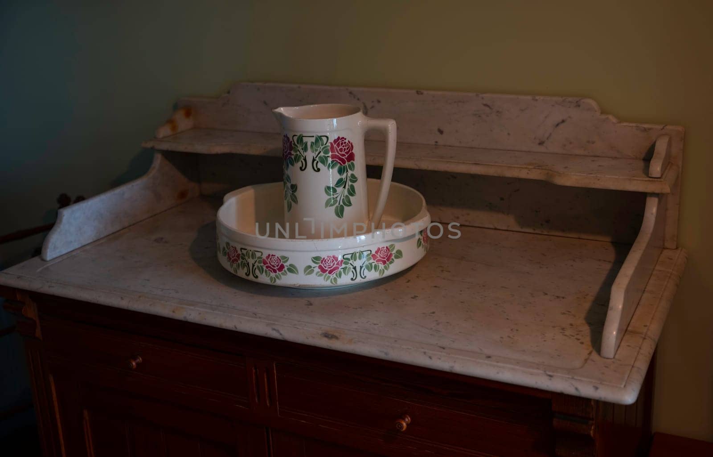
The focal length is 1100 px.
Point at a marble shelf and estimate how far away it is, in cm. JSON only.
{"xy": [454, 158], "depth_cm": 207.1}
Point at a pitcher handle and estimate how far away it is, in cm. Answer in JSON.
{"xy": [388, 164], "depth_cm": 192.9}
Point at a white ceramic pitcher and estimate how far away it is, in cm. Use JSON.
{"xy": [331, 169], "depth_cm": 190.2}
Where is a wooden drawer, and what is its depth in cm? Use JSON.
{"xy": [424, 415], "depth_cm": 176.3}
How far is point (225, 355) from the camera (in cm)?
189.1
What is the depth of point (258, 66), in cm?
236.3
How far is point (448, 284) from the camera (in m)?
1.92
